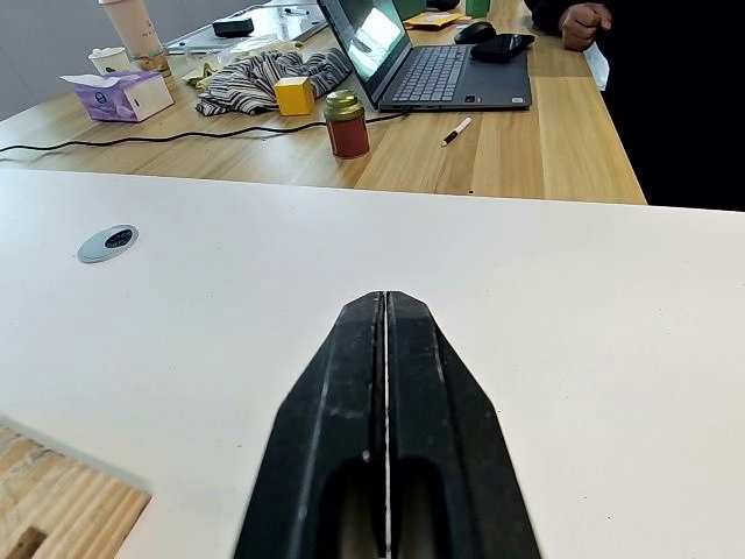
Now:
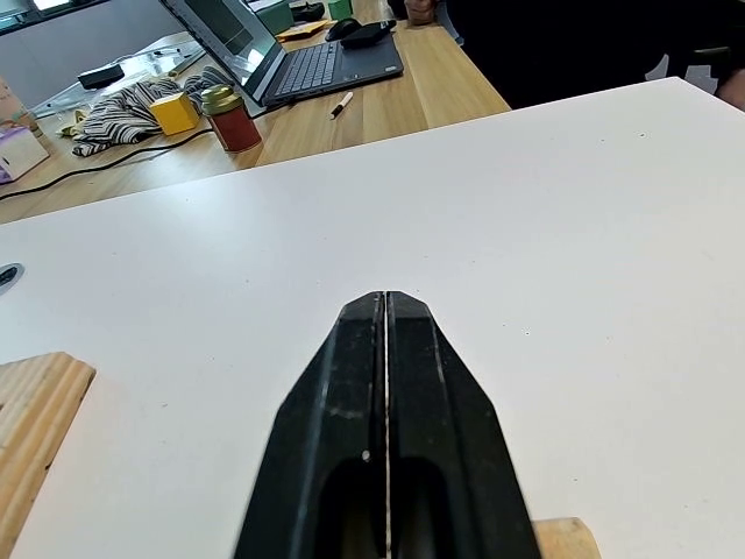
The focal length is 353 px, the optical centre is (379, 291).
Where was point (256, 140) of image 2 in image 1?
[365, 150]
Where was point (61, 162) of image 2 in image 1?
[183, 114]
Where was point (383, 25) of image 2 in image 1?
[517, 40]
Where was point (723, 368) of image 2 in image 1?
out of view
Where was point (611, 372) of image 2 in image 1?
out of view
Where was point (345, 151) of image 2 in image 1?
[450, 198]
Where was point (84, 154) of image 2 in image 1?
[205, 113]
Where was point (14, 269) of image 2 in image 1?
[129, 232]
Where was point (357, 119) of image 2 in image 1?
[470, 154]
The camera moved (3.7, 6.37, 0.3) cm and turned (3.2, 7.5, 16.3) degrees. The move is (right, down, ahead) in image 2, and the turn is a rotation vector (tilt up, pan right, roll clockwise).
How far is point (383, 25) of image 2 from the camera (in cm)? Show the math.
Match in image 1: (517, 40)
Lens distortion: small
With the camera's turn undone = (517, 40) rotated by (-3.2, -7.5, -16.3) degrees = (395, 55)
Disparity in y = 55 − 25 = 30 px
Pixels from centre = 55 − 291 = -236 px
Depth = (focal length × move down − pixels from centre × move ahead) / disparity = (353 × 6.37 − (-236) × 0.3) / 30 = (2248.61 − (-70.8)) / 30 = 2319.41 / 30 = 77.3 cm
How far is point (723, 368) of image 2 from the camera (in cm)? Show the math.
Match in image 1: out of view, so can't triangulate
Estimated depth ≈ 15.5 cm
